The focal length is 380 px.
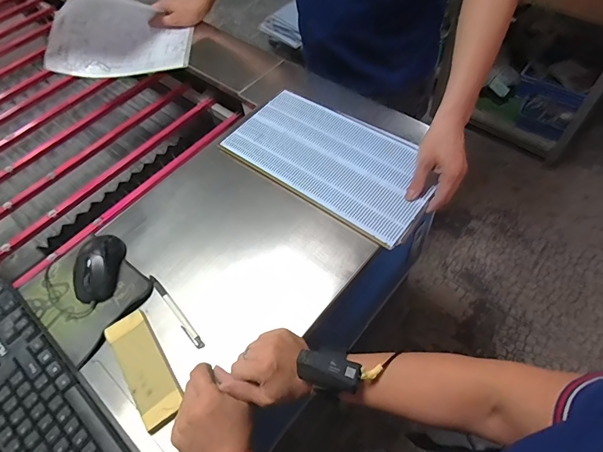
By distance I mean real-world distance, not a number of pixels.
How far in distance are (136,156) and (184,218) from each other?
536 mm

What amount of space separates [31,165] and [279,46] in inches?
62.46

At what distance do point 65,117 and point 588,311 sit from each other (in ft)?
6.46

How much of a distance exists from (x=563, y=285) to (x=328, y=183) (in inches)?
51.56

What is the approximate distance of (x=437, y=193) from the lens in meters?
0.58

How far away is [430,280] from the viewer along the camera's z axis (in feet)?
4.90

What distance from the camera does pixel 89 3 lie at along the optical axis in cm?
85.3

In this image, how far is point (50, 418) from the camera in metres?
0.47

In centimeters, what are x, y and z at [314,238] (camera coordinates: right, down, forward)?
(2.1, 1.9, 59.4)

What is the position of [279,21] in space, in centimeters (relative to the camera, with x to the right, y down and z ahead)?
(-12.5, -119.8, 222.5)

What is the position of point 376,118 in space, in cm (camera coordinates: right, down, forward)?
(15.1, -21.6, 74.8)

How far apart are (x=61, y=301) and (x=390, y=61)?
76.3 cm

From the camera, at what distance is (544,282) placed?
4.815ft

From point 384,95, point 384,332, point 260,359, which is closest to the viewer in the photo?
point 260,359

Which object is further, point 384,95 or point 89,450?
point 384,95

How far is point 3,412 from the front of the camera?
0.48 metres

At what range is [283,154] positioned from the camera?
67.9cm

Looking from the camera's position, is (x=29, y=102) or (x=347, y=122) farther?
(x=29, y=102)

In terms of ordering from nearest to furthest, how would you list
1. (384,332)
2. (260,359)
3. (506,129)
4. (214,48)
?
(260,359), (214,48), (384,332), (506,129)

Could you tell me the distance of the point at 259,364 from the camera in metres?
0.44

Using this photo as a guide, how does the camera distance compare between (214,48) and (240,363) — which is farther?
(214,48)

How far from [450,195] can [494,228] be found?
123.8 cm

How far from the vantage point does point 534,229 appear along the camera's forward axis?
1645 millimetres
